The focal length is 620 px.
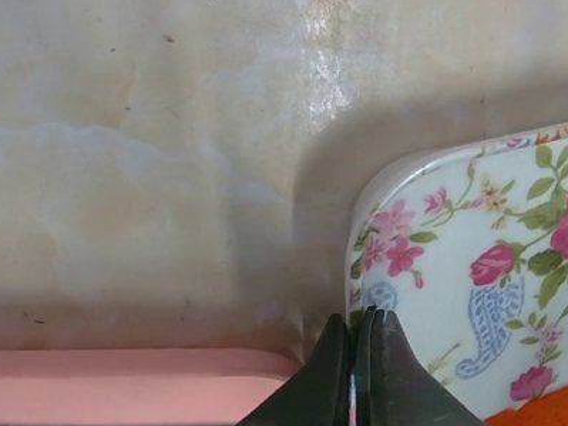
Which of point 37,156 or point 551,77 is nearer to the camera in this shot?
point 37,156

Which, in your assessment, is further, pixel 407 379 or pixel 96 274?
pixel 96 274

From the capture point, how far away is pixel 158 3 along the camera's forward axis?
0.110m

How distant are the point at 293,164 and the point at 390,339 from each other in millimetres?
42

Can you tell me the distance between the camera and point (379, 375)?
0.102 meters

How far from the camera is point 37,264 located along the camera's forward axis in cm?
12.6

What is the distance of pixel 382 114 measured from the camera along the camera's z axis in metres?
0.131

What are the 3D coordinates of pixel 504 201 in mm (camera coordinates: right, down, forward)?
(55, -3, 149)

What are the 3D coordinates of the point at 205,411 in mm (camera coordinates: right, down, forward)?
(-19, 49, 152)

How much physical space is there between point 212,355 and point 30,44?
0.075m

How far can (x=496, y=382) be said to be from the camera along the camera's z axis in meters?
0.181

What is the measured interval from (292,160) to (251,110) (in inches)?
0.56

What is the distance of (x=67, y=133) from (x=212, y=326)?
54 millimetres

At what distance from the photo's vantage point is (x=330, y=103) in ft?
0.415

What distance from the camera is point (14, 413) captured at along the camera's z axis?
13.9 cm

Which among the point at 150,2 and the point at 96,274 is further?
the point at 96,274

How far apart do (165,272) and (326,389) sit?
0.052 metres

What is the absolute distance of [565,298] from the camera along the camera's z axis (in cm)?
17.3

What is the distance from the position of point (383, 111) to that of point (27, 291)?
8.1 centimetres

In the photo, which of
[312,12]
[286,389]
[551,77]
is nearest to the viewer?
[286,389]

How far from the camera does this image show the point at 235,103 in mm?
122

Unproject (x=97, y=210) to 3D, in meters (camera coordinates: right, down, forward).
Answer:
(-0.035, 0.000, 0.124)

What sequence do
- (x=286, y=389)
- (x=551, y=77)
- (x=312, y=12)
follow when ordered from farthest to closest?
1. (x=551, y=77)
2. (x=312, y=12)
3. (x=286, y=389)
